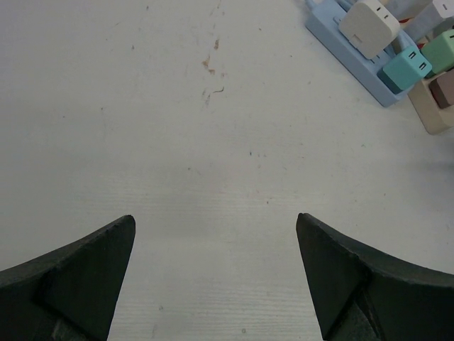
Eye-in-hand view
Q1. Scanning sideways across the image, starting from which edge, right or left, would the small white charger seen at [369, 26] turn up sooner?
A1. right

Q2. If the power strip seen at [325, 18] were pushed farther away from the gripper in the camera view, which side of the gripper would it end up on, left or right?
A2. right

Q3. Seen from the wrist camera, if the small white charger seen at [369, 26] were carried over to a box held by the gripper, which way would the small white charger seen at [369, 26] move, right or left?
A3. left

